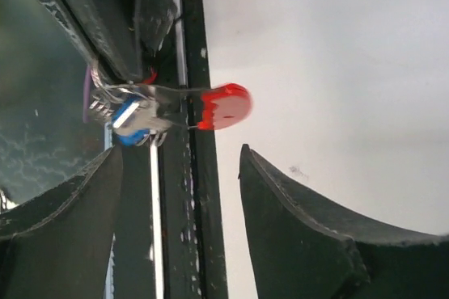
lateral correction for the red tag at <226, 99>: right
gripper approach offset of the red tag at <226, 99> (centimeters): 3.7
